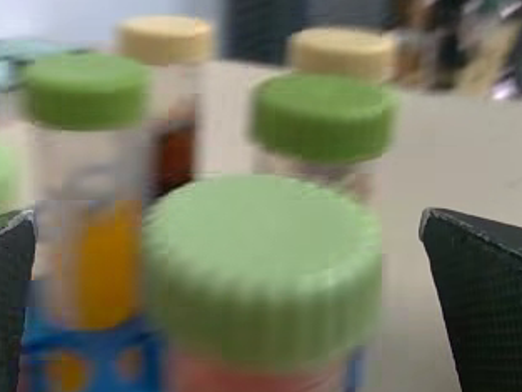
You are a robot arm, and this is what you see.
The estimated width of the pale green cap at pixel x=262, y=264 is 1.2 in.
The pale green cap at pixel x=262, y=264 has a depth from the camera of 3.4 in.
